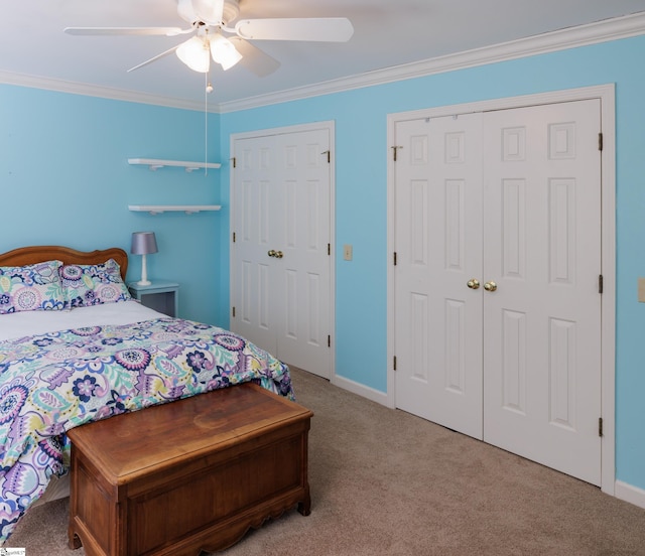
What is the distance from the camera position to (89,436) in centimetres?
214

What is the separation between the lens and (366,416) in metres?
3.61

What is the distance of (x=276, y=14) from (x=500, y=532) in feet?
8.43

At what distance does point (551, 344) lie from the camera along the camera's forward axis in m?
2.89

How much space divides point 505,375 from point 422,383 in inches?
24.2

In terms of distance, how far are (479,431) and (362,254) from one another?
4.71 ft

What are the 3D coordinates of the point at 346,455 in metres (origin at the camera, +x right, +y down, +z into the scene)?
(0.13, 1.01, 3.05)

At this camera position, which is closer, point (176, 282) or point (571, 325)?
point (571, 325)

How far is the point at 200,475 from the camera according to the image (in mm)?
2090

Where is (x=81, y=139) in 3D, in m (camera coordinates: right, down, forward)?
(-1.90, -1.09, 4.23)

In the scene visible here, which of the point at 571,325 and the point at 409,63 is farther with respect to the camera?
the point at 409,63

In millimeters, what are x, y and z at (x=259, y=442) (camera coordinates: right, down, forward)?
(-265, 693, 2258)

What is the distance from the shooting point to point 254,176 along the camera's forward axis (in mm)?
4750

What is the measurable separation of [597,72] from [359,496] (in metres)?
2.39

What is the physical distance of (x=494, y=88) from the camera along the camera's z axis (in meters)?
3.05

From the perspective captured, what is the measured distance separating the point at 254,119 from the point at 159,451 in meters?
3.36

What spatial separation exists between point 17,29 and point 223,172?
2346 mm

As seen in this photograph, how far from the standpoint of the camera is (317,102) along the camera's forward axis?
4.13 meters

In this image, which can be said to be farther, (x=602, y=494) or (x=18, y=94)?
(x=18, y=94)

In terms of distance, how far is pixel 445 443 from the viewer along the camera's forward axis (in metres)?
3.21

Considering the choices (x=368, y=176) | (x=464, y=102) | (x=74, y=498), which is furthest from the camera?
(x=368, y=176)

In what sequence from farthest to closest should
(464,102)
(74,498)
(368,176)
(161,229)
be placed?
(161,229) > (368,176) > (464,102) > (74,498)

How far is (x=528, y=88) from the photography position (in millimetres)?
2900
